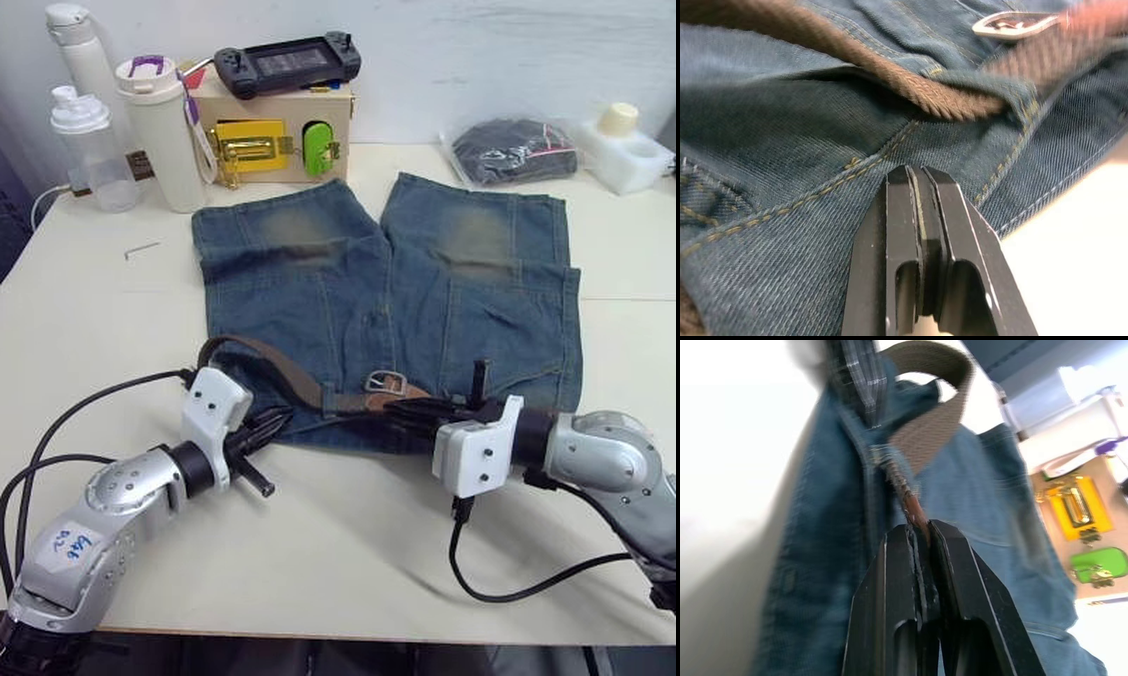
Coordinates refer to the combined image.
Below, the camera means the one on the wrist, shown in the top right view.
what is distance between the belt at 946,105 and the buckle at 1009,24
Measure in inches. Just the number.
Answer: 3.1
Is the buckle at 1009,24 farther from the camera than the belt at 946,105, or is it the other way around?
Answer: buckle
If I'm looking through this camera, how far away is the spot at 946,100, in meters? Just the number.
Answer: 0.109
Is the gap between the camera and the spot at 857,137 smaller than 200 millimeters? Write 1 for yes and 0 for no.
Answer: 1
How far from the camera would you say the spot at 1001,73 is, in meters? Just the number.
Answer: 0.117
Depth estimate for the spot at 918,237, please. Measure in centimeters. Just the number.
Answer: 6.1
